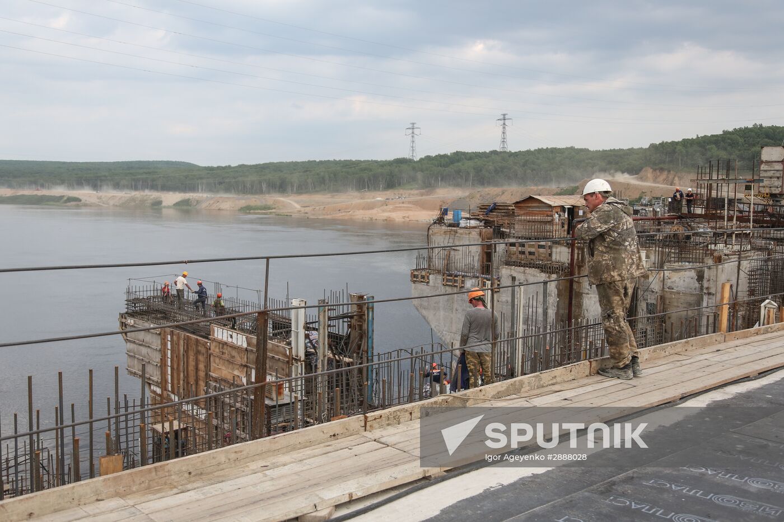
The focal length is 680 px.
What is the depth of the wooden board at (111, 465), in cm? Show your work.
Edge pixels: (98, 465), (123, 465)
Physical span ≈ 15.9 cm
Apparent span = 123 − 98 = 25 px
Depth = focal length × physical span / apparent span = 680 × 15.9 / 25 = 432.5 cm
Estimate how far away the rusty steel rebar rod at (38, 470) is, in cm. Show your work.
Edge pixels: (37, 449), (38, 490)
Physical span ≈ 39.4 cm
Apparent span = √((38 − 37)² + (490 − 449)²) = 41 px
Depth = focal length × physical span / apparent span = 680 × 39.4 / 41 = 653.5 cm
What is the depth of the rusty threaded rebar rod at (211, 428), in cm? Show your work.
Edge pixels: (210, 411), (210, 449)
Physical span ≈ 29.3 cm
Apparent span = 449 − 411 = 38 px
Depth = focal length × physical span / apparent span = 680 × 29.3 / 38 = 524.3 cm
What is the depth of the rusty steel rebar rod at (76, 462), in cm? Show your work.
Edge pixels: (75, 436), (76, 482)
Physical span ≈ 37.6 cm
Apparent span = √((76 − 75)² + (482 − 436)²) = 46 px
Depth = focal length × physical span / apparent span = 680 × 37.6 / 46 = 555.8 cm
